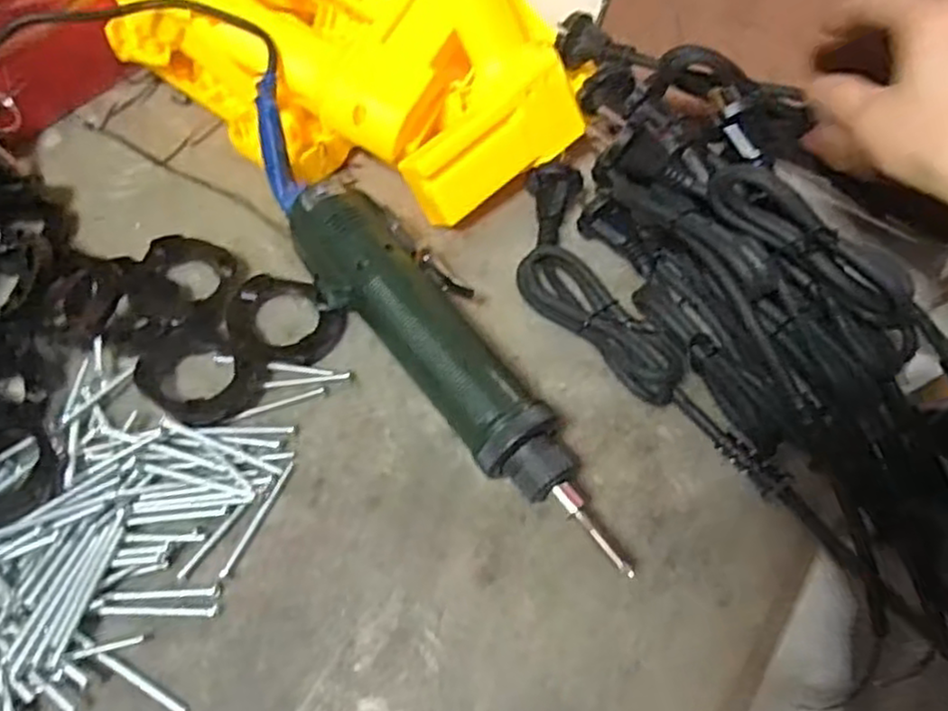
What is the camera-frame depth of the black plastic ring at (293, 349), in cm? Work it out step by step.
Edges: (224, 317), (347, 317)
Physical size across the line of sight ≈ 6.6 cm
Apparent size = 347 - 224 = 123 px
Focal length ≈ 720 px
Distance from the camera = focal length · physical size / apparent size = 720 · 6.6 / 123 = 38.6 cm
